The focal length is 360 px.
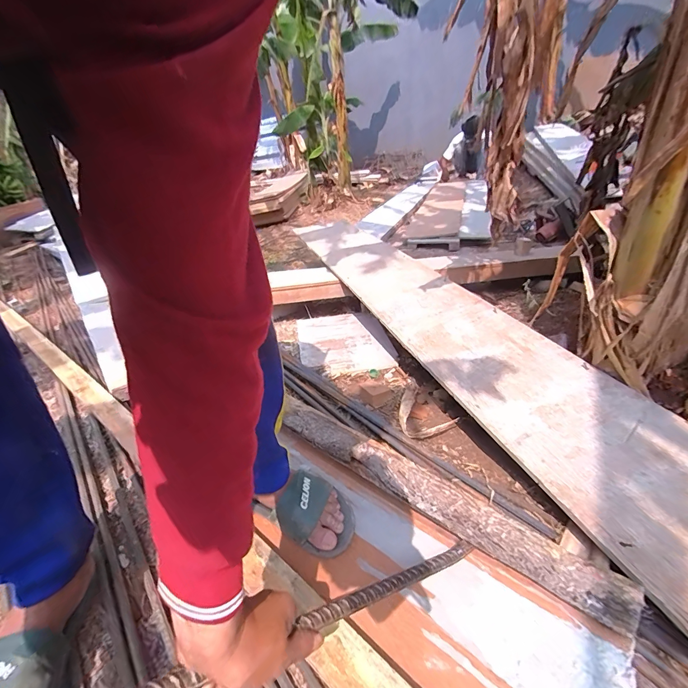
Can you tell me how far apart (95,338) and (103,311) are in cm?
11.5

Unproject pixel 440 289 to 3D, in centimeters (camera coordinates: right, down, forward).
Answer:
(30.8, -17.5, 114.1)

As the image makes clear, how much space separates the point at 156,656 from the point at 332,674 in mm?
272

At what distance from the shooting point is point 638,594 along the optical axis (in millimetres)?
410

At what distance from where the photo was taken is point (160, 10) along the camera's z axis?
0.468ft

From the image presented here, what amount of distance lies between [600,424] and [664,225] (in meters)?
0.34

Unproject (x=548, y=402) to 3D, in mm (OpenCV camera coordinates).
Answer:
(393, 112, 684)

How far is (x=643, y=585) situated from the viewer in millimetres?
421

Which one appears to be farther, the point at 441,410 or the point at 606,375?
the point at 441,410

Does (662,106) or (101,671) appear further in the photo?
(662,106)

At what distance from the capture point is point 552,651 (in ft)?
1.36

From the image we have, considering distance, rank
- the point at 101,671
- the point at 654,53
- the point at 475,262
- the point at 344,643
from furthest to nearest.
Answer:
1. the point at 475,262
2. the point at 654,53
3. the point at 101,671
4. the point at 344,643

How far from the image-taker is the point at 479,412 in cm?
68.6

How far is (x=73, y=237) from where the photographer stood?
367mm

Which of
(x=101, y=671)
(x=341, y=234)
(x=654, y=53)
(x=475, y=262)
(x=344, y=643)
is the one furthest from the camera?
(x=341, y=234)

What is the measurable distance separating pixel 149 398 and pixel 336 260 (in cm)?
126.6

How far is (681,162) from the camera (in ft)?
1.75

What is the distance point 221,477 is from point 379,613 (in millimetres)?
387

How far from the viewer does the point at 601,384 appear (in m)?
0.70

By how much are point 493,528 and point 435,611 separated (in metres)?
0.14

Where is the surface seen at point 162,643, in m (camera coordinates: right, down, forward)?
(-0.258, 0.428, 0.508)

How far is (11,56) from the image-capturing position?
0.16m

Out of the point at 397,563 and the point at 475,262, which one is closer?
the point at 397,563
